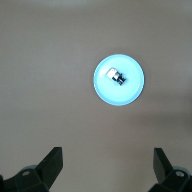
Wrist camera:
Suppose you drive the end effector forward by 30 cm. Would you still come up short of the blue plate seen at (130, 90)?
Yes
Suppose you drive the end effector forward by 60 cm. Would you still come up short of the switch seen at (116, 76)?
No
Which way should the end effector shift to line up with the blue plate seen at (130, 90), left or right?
right
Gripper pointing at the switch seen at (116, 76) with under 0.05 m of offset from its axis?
No
